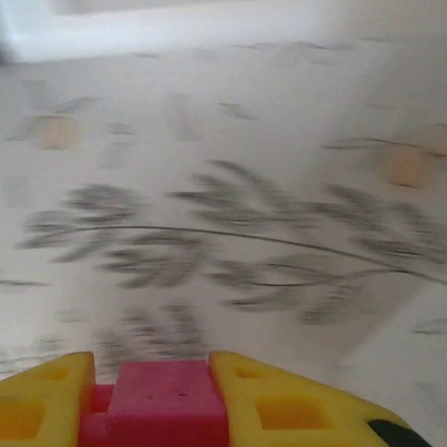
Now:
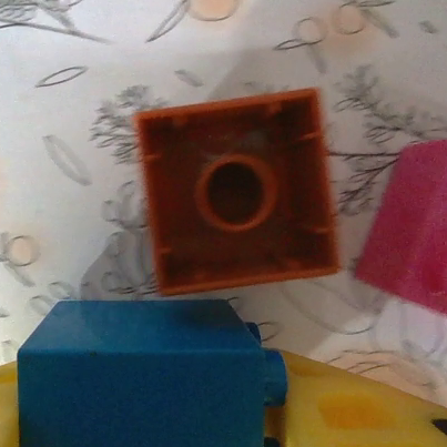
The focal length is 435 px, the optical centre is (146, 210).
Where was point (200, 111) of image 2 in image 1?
moved
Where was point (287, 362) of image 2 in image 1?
on the gripper
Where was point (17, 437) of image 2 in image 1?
on the gripper
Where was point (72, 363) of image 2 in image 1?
moved
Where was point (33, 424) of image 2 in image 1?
on the gripper
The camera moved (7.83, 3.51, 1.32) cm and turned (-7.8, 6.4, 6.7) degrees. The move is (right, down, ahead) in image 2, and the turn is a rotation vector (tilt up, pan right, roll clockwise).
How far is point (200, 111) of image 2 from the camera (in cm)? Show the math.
In image 1: it moved, so can't triangulate
Depth ≈ 7.5 cm
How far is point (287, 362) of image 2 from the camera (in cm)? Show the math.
In image 1: it moves with the camera, so can't triangulate
Depth ≈ 8.4 cm
